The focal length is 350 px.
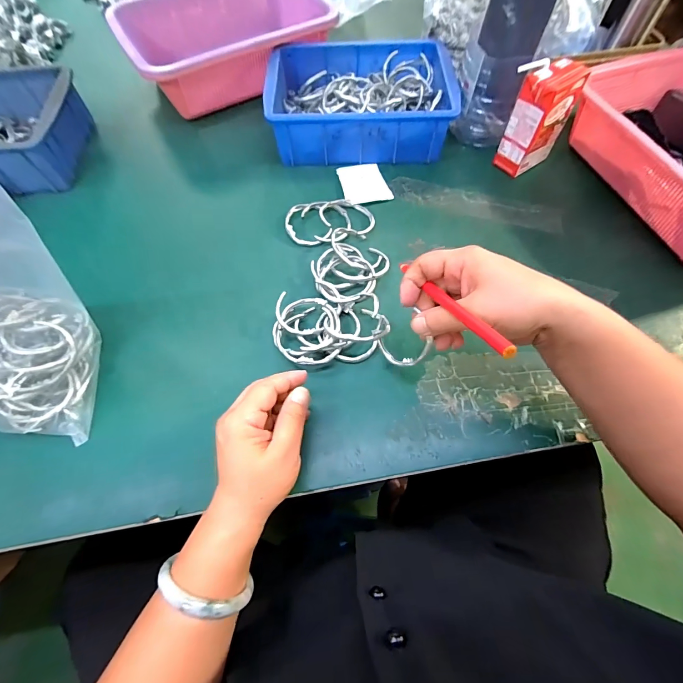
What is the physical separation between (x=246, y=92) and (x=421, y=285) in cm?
44.8

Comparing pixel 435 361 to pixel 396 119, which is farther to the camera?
pixel 396 119

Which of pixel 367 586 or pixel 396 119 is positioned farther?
pixel 396 119

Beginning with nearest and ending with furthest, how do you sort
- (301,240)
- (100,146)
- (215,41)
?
(301,240) < (100,146) < (215,41)

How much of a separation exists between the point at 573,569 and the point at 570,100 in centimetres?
53.3

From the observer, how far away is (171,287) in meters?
0.394

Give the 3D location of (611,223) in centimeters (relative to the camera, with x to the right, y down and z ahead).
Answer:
(32.6, -14.2, 41.8)

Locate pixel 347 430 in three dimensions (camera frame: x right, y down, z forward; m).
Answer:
(0.005, 0.083, 0.323)

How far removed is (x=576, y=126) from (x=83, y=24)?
888mm

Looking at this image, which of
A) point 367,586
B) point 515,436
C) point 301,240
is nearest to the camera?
point 367,586

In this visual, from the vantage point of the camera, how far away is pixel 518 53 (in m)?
0.430

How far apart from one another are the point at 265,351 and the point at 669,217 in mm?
468

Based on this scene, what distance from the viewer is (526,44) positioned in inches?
16.57

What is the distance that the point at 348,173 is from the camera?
47.3cm

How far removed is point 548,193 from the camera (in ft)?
1.488

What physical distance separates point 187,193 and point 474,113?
40.9 centimetres

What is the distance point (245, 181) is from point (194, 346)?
0.254m

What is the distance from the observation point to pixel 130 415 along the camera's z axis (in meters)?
0.331

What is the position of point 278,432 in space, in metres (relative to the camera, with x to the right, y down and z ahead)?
(-0.048, 0.069, 0.264)

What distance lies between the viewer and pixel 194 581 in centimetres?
23.5

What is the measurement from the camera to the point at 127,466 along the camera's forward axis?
0.309 metres

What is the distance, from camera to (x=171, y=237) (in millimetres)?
424

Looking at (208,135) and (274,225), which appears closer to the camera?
(274,225)
